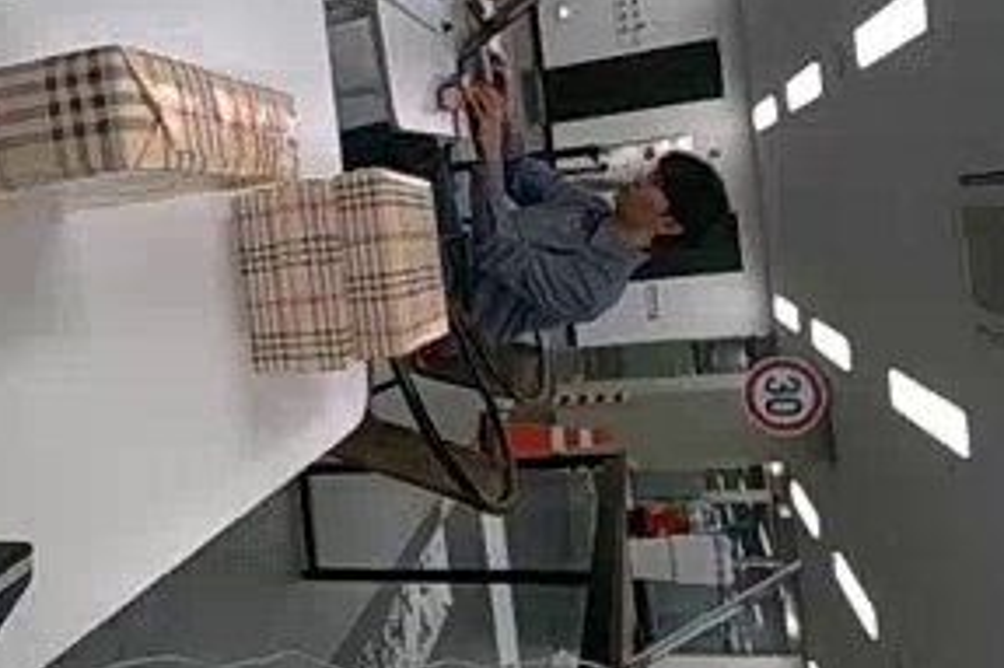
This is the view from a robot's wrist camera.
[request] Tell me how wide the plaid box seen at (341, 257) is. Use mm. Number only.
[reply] 118
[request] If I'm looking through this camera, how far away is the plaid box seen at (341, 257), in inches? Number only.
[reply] 16.4
